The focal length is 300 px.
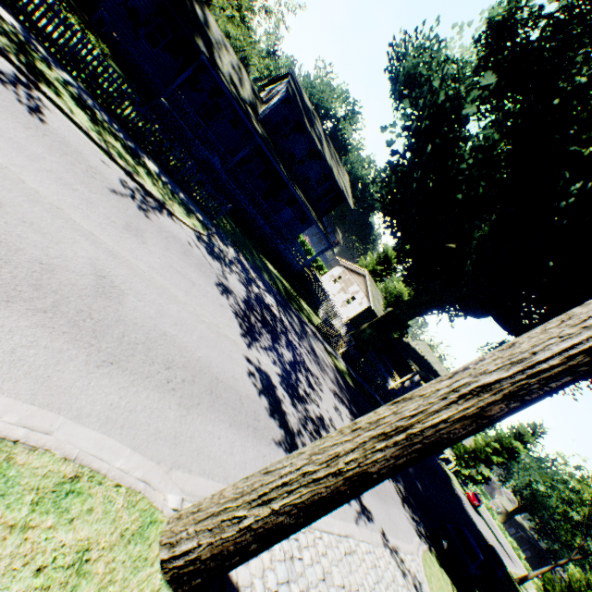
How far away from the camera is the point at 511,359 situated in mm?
3045

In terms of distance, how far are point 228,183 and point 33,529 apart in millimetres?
20358

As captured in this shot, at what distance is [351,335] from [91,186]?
69.3ft

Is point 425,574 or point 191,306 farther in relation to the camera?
point 425,574

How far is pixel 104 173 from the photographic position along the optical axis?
27.5 feet

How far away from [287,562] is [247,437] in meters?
2.32

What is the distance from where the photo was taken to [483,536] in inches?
1331

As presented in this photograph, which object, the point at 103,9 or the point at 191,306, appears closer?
the point at 191,306

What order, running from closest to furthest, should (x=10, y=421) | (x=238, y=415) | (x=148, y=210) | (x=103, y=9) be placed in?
(x=10, y=421) → (x=238, y=415) → (x=148, y=210) → (x=103, y=9)

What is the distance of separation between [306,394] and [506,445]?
167ft

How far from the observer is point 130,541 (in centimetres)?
347

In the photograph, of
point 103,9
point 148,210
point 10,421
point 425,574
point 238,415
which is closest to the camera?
point 10,421

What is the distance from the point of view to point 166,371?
227 inches

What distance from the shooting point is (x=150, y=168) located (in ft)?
37.8

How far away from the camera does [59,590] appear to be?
2.75 m

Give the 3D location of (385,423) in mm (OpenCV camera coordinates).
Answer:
(975, 1389, 3232)

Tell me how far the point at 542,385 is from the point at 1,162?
8792mm

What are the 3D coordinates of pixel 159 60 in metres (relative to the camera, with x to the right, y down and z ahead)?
(-9.02, -15.57, 19.58)

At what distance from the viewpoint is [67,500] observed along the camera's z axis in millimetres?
3188

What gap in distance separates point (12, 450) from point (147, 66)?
2447 cm

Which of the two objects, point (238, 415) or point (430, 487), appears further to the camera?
point (430, 487)

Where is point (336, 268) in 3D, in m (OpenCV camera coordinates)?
(6.00, -4.07, 44.16)

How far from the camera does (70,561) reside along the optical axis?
2.93 metres
